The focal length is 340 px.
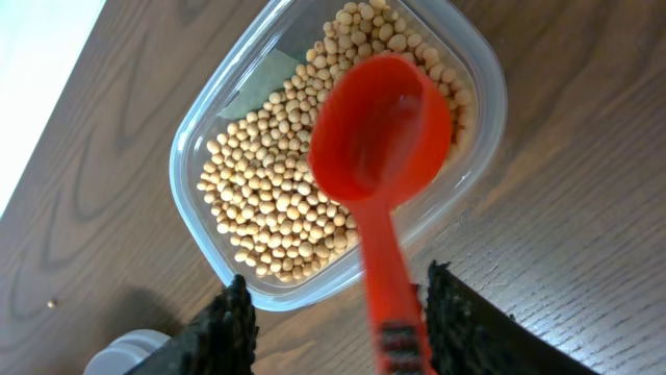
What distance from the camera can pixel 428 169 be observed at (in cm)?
12.7

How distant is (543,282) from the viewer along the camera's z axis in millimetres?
176

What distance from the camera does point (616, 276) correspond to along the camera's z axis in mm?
163

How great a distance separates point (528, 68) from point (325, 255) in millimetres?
142

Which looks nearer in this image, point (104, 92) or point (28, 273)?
point (104, 92)

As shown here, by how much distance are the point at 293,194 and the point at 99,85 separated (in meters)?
0.269

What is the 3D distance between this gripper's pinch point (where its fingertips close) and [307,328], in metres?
0.160

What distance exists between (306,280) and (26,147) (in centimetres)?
39.9

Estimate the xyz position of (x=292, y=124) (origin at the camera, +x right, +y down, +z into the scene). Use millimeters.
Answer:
(-20, -33, 184)

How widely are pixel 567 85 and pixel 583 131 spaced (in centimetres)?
2.4

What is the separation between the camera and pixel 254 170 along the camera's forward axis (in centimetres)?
18.3

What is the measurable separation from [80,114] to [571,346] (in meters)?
0.440

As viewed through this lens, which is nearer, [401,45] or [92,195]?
[401,45]

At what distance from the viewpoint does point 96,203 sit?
0.335 m

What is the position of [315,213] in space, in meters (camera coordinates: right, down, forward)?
(-0.007, 0.014, 0.172)

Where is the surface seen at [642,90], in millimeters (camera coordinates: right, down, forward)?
(145, -44, 155)

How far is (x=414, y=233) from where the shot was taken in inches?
5.19

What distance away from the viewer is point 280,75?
0.586 feet

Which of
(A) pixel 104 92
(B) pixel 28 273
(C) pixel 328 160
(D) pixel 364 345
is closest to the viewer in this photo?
(C) pixel 328 160

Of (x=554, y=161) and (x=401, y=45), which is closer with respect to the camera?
(x=401, y=45)

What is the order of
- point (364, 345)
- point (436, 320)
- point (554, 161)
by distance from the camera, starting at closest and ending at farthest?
point (436, 320), point (554, 161), point (364, 345)

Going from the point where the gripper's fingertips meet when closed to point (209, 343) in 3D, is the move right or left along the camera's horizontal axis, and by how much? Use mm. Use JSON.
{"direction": "left", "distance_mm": 27}

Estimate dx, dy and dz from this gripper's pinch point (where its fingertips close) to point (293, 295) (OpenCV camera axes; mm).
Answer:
(-16, 16, 61)

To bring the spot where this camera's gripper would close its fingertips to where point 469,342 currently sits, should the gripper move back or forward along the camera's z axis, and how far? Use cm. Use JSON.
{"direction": "back", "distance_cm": 3.0}

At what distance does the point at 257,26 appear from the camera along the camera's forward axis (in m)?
0.156

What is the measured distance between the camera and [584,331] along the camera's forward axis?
0.169 meters

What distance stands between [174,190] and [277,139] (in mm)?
62
